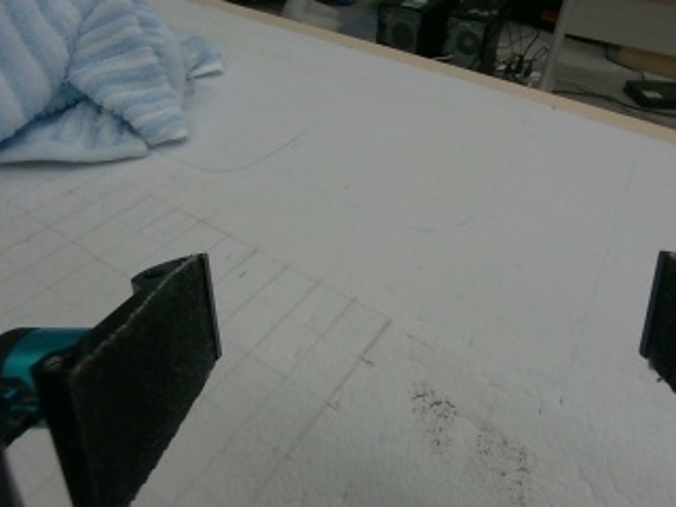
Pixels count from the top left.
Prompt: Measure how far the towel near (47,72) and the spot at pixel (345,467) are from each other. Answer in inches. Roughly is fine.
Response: 11 in

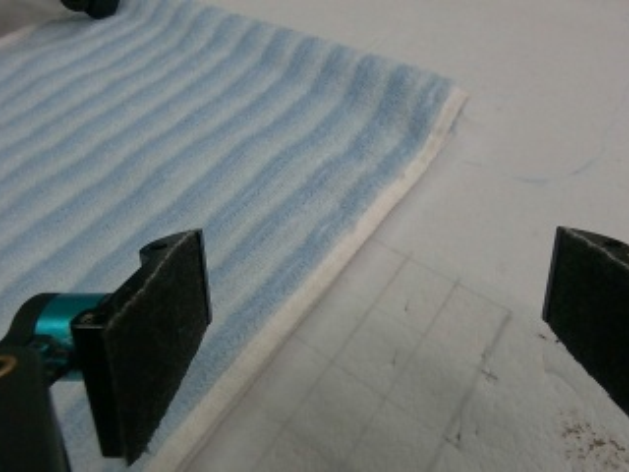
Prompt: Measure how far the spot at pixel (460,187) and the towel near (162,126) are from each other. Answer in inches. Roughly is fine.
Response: 6 in

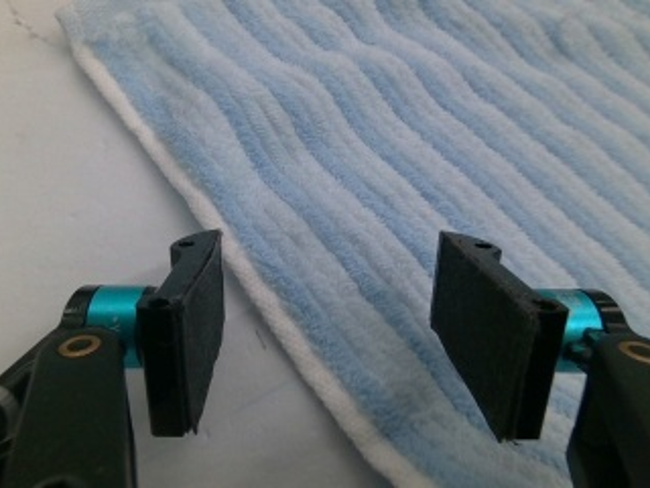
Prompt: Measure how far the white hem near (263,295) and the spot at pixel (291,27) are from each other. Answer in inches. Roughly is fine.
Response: 5 in

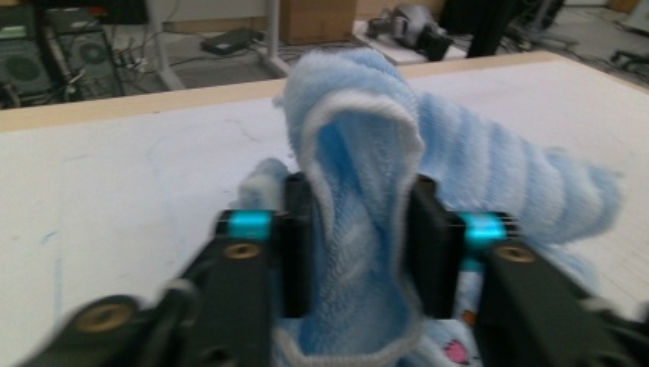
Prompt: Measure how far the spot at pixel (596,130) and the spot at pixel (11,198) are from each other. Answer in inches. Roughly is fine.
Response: 19 in

